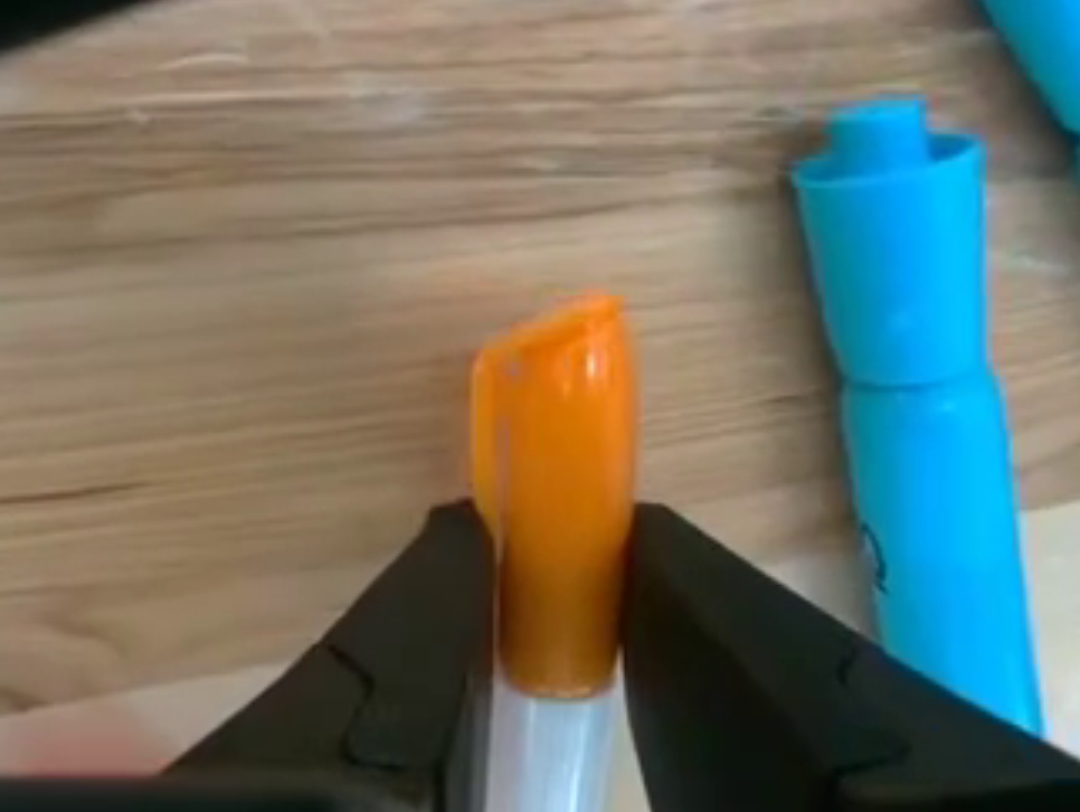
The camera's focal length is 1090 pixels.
Length of the orange cap @ (x=558, y=367) (longest side)?
A) 5.3 cm
B) 3.6 cm
C) 7.9 cm
-> B
What width must the gripper clear to close on the orange cap @ (x=558, y=367)?
-> 1.5 cm
Can you tell how far the orange cap @ (x=558, y=367) is from the camera?
A) 9.5 cm
B) 15.5 cm
-> A
